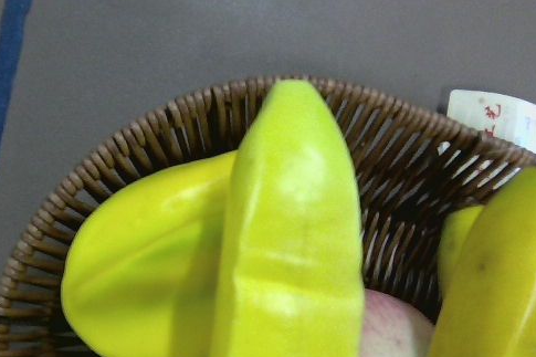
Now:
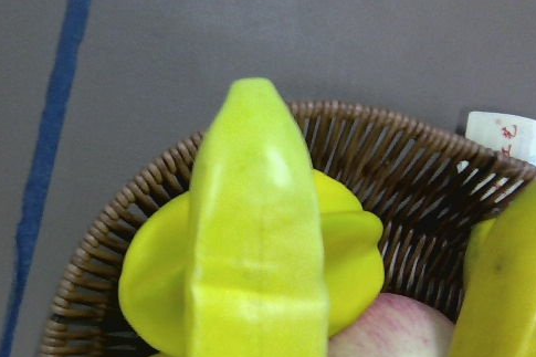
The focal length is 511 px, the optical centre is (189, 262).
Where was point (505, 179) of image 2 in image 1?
[489, 162]
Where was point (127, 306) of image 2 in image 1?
[70, 308]
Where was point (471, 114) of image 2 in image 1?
[452, 92]
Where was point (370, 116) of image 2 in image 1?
[344, 92]
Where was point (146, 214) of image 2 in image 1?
[97, 202]
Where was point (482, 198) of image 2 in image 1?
[464, 182]
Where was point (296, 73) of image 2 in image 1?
[265, 48]
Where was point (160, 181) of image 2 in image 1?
[112, 165]
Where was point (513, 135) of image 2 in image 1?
[497, 115]
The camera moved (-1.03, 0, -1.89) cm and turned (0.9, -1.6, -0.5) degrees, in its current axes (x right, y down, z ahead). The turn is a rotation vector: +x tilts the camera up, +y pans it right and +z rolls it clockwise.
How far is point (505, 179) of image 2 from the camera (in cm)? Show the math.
Match in image 1: (489, 162)
Lens distortion: small
Corrected for the turn = (489, 162) rotated by (-0.9, 1.6, 0.5) degrees = (508, 171)
Shift in y = 171 - 179 = -8 px, too small to triangulate
Depth by eye: about 21.8 cm
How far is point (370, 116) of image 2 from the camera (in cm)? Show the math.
Match in image 1: (344, 92)
Lens distortion: small
Corrected for the turn = (344, 92) rotated by (-0.9, 1.6, 0.5) degrees = (360, 101)
Shift in y = 101 - 116 = -15 px
Pixels from centre = 101 - 262 = -161 px
Depth = (focal length * move down - pixels from centre * move ahead) / shift = (511 * 0 - (-161) * (-1.89)) / (-15) = (0 - 304.29) / (-15) = -304.29 / (-15) = 20.3 cm
